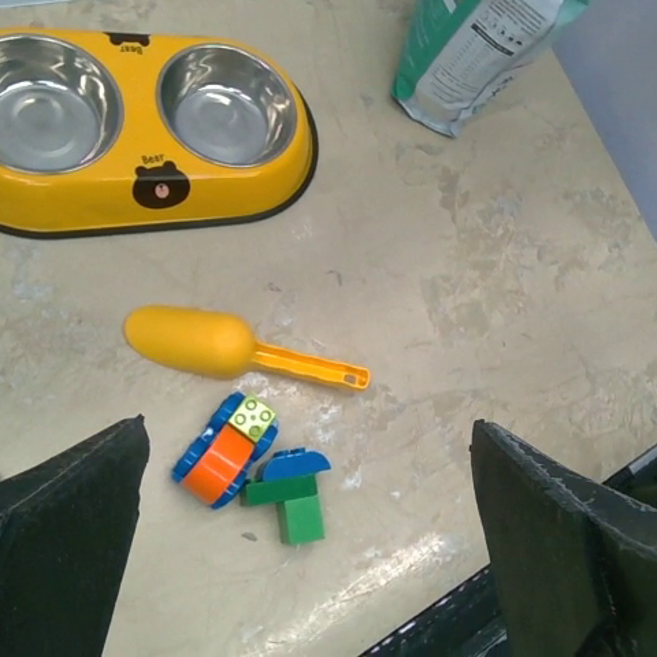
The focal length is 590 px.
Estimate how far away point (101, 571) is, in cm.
11.7
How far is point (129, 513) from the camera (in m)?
0.135
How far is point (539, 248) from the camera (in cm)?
73.7
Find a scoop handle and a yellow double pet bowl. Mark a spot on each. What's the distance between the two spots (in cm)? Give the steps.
Scoop handle: pixel (277, 359), depth ≈ 55.9 cm
Yellow double pet bowl: pixel (91, 133), depth ≈ 54.4 cm
Gap across the image ≈ 27.2 cm
Depth gap = 55.9 - 54.4 = 1.5 cm
Total distance = sqrt(gap across the image^2 + depth gap^2) = sqrt(27.2^2 + 1.5^2) = 27.2 cm
